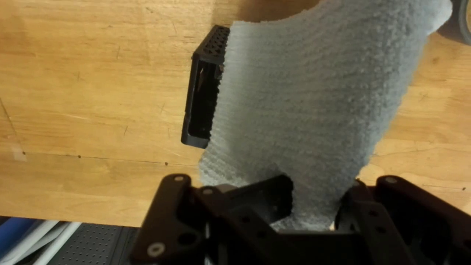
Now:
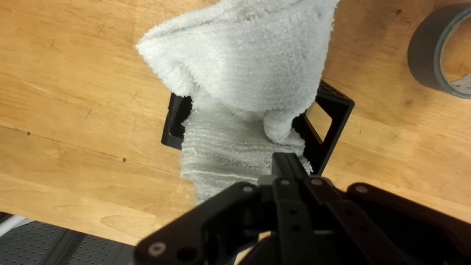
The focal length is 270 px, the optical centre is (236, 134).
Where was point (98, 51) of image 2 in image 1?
[120, 74]
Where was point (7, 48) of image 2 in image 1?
[41, 88]
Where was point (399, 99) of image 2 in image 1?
[425, 59]
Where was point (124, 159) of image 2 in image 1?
[166, 163]
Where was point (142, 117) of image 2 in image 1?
[173, 125]
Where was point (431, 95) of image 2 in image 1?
[459, 47]
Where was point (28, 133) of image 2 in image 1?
[79, 156]
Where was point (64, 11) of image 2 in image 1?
[80, 44]
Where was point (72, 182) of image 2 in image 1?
[126, 189]
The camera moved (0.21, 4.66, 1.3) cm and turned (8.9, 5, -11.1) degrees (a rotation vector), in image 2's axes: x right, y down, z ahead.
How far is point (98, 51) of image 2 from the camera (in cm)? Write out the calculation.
In image 1: (120, 74)
Lens distortion: small
Corrected for the turn = (120, 74) rotated by (-8.9, -5, 11.1) degrees = (105, 92)
Shift in y = 92 - 51 = 41 px
Pixels from centre = 92 - 134 = -42 px
Depth = (focal length * move down - pixels from centre * move ahead) / shift = (270 * 4.66 - (-42) * 1.3) / 41 = (1258.2 - (-54.6)) / 41 = 1312.8 / 41 = 32.0 cm
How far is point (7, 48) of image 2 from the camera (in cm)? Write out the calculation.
In image 1: (41, 88)
Lens distortion: small
Corrected for the turn = (41, 88) rotated by (-8.9, -5, 11.1) degrees = (18, 88)
Shift in y = 88 - 48 = 40 px
Pixels from centre = 88 - 134 = -46 px
Depth = (focal length * move down - pixels from centre * move ahead) / shift = (270 * 4.66 - (-46) * 1.3) / 40 = (1258.2 - (-59.8)) / 40 = 1318 / 40 = 33.0 cm
